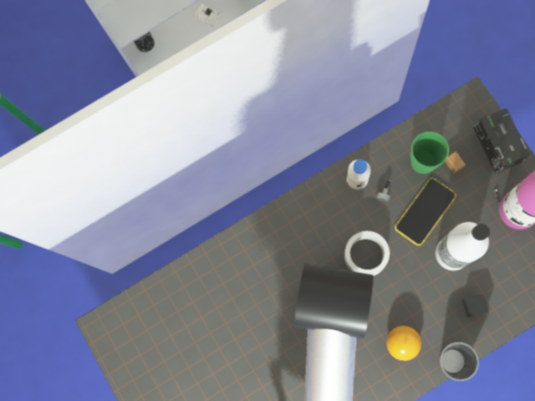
- closer to camera: the spot at <352, 273> or the bottle at <358, 174>?
= spot at <352, 273>
- closer to camera: the block at <455, 162> or the spot at <55, 393>?
= block at <455, 162>
- I'd like to know which is nearer the camera: the spot at <438, 225> or the spot at <526, 96>.
= spot at <438, 225>
- distance camera the box at <501, 140>
Measure in metres. Leave out the unit.
= 1.61
- which of the spot at <521, 130> and the spot at <445, 244> does the camera see from farther away
= spot at <521, 130>
- Find out if the cup at <459, 361> is farther than 3 m from the camera
True or false?
= false
- Distance, the bottle at <358, 174> to the spot at <445, 244>? Measure in metres. Leave out the unit.
= 0.24
